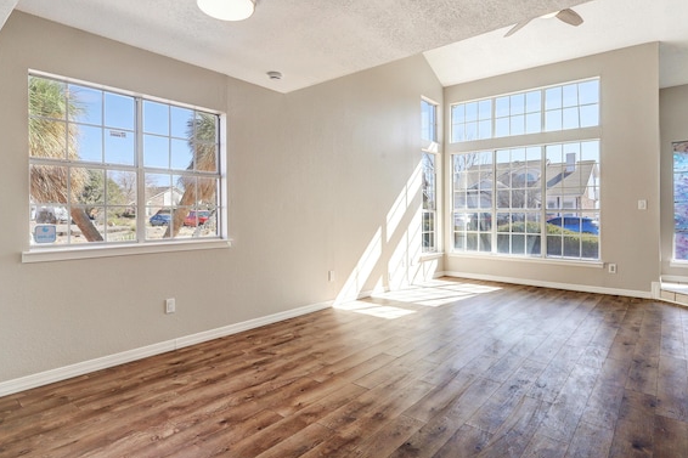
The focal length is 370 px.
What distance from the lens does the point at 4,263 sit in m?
2.51

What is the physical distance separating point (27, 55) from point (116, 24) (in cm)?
64

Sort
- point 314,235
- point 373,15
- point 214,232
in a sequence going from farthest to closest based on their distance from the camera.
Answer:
point 314,235 > point 214,232 > point 373,15

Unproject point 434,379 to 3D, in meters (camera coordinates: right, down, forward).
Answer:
(0.67, 1.12, 2.84)

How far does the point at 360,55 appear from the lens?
3.04 m

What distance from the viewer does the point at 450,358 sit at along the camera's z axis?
10.6 ft

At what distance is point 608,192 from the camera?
19.0 ft

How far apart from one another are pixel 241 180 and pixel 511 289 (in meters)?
4.61

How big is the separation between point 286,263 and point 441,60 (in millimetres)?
4838

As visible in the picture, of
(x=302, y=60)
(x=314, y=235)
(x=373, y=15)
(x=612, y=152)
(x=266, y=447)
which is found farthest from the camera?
(x=612, y=152)

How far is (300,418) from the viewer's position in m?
2.28

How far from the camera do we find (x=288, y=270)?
4438 mm

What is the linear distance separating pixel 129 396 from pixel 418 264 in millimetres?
5040

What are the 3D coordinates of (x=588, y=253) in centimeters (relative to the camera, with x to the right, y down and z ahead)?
(385, 38, 604)

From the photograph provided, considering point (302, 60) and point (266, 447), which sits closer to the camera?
point (266, 447)

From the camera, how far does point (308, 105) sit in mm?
4597

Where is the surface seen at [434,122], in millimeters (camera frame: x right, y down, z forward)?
(1769, -2106, 7354)

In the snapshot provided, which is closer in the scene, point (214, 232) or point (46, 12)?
point (46, 12)

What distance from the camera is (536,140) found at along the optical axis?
21.0ft

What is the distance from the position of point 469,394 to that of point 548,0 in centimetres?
255

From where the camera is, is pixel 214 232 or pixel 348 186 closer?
pixel 214 232

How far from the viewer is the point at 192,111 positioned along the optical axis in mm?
3562

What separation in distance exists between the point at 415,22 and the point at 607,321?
399 centimetres
